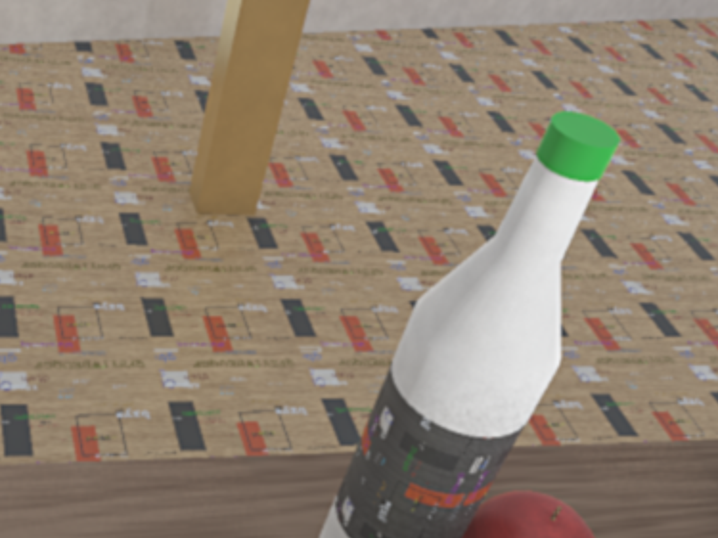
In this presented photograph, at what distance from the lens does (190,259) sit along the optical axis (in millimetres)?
2398

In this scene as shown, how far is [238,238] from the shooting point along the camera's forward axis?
2.52m

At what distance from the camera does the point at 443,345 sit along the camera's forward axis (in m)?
0.49

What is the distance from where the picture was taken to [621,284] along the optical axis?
2842 millimetres

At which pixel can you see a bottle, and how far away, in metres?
[462, 383], 0.494 metres

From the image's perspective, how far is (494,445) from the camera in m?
0.52

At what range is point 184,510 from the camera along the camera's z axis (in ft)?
1.99

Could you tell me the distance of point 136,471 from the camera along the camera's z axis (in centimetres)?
62.1

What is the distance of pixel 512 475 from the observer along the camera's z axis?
720 mm
